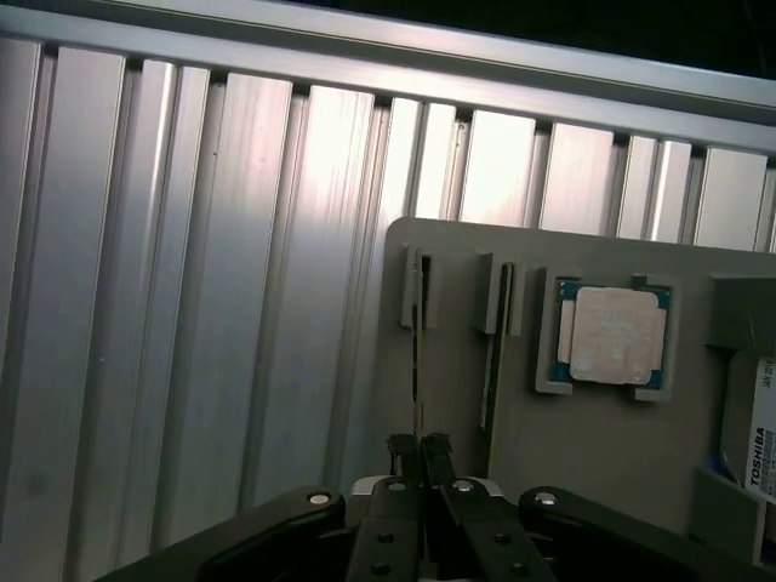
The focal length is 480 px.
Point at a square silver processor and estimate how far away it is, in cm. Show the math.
Pixel: (612, 327)
Endpoints: (560, 332), (662, 339)
Size in pixels = √((662 − 560)² + (339 − 332)²) = 102 px
Physical size ≈ 4.8 cm
Distance from the camera = focal length × physical size ÷ size in pixels = 480 × 4.8 ÷ 102 = 22.6 cm
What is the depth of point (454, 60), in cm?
23.1
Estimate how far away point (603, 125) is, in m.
0.23
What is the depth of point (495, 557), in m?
0.08
